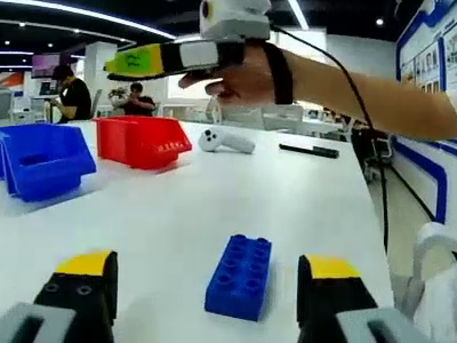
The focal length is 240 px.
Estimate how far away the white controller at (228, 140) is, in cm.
56.3
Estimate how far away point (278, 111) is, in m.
2.416
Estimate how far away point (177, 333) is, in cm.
10.1
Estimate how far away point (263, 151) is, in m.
0.596
